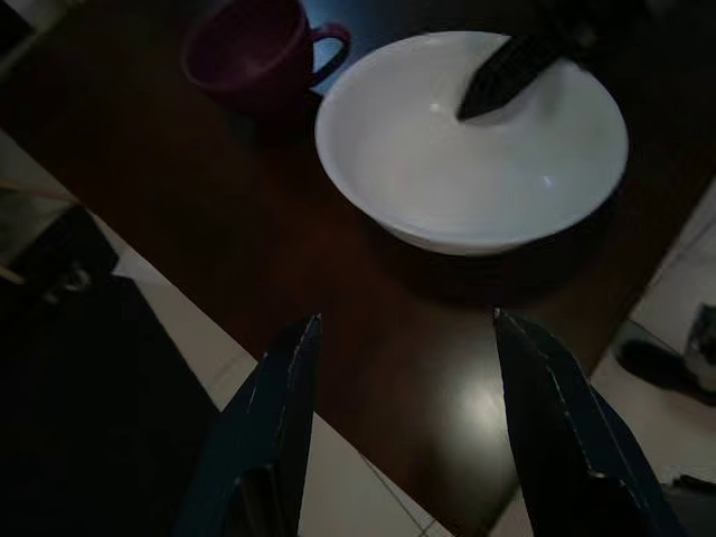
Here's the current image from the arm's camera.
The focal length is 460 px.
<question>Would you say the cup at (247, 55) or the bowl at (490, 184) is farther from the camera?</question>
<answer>Probably the cup.</answer>
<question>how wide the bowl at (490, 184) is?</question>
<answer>Around 15.0 cm, I'd say.</answer>
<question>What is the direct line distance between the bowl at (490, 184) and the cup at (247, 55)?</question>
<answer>About 21.4 cm, straight-line.</answer>
